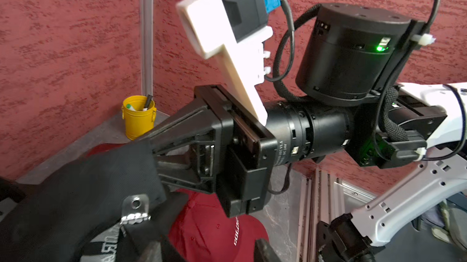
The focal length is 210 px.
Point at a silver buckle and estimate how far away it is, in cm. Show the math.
Position in the image: (135, 210)
Edge pixels: (121, 209), (149, 209)
Apparent span = 149 - 121 = 28 px
True span ≈ 1.8 cm
Distance from the camera = focal length × true span / apparent span = 210 × 1.8 / 28 = 13.5 cm
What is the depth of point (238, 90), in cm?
15.5
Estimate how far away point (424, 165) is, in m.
0.346
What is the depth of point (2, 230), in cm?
13.2
